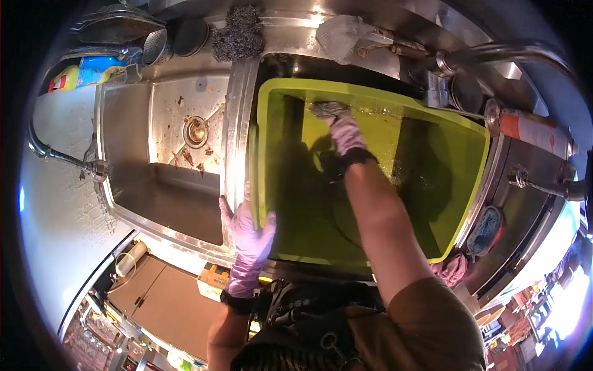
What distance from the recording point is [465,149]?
1.098 feet

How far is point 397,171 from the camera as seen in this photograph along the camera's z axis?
56.8cm

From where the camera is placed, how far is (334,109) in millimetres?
408

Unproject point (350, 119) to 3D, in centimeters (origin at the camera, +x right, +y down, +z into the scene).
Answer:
(8.8, -15.7, 39.4)

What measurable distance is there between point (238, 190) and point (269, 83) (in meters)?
0.197

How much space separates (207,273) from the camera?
50.12 inches

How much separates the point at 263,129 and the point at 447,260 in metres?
0.515

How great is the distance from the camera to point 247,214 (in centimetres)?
31.0

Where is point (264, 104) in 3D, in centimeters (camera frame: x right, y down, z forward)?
(-6.7, -12.7, 25.3)

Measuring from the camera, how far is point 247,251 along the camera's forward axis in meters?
0.323

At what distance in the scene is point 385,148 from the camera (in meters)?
0.545

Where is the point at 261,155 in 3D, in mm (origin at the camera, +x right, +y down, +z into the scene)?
(-77, -56, 289)

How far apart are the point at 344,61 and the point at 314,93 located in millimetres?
235

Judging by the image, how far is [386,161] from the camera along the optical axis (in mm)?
556

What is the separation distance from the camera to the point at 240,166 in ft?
1.041
